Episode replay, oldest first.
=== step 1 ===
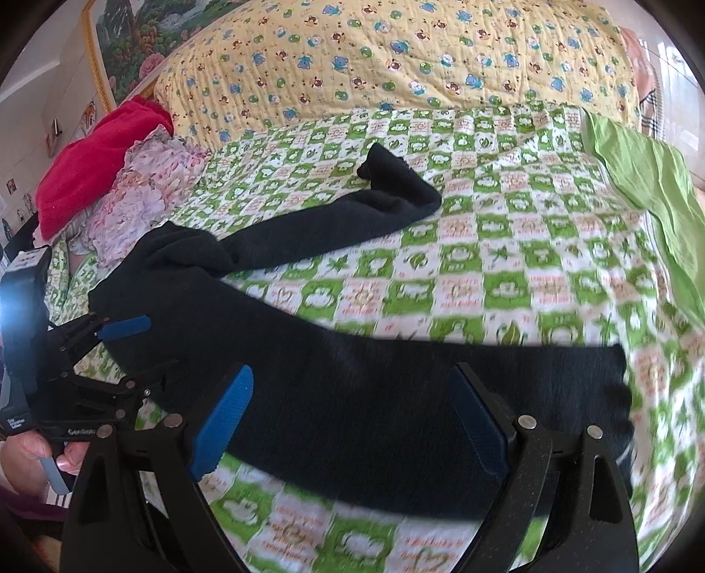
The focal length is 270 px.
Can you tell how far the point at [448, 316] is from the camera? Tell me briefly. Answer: About 19.3 centimetres from the camera.
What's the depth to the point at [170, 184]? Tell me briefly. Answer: 53.9 centimetres or so.
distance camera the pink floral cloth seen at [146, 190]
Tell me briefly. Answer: That's 50.3 centimetres.
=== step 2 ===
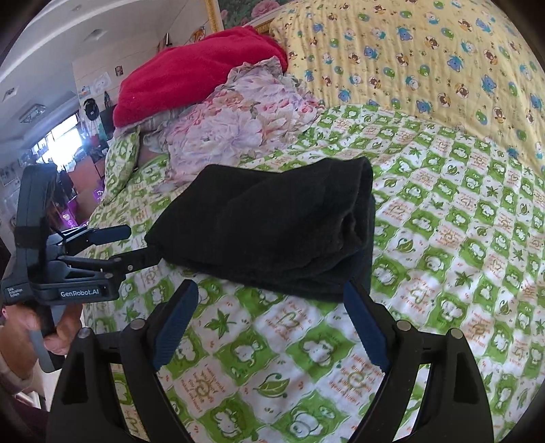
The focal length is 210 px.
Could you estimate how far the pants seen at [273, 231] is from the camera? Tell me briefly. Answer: 18.0 centimetres or so.
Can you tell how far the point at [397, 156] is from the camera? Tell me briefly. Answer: Approximately 28.7 centimetres.
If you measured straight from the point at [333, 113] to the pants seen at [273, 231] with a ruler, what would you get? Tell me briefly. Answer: Roughly 41.0 centimetres.
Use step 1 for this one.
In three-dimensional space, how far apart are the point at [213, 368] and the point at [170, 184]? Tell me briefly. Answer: About 57.8 centimetres.
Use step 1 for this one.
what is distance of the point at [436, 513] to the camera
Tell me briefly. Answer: Maybe 10.0 centimetres.
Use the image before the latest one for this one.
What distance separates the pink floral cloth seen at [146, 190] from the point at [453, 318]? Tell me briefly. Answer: That's roughly 72.1 centimetres.
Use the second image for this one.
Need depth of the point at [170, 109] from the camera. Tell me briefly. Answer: Maybe 45.3 centimetres.
